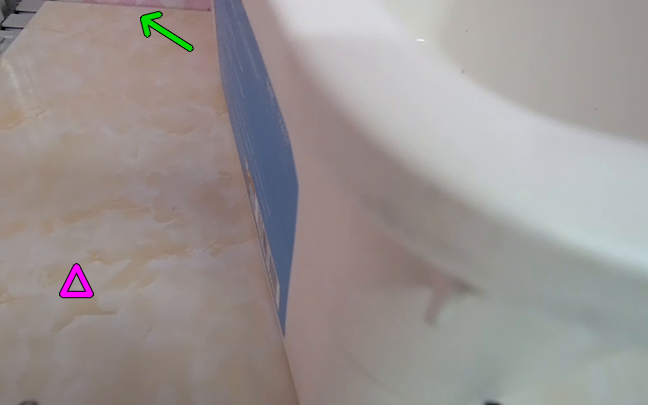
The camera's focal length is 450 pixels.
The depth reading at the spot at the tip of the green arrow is 36.9 cm.
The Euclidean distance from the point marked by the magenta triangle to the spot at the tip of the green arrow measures 25.1 cm.
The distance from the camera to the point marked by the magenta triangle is 20.9 cm.
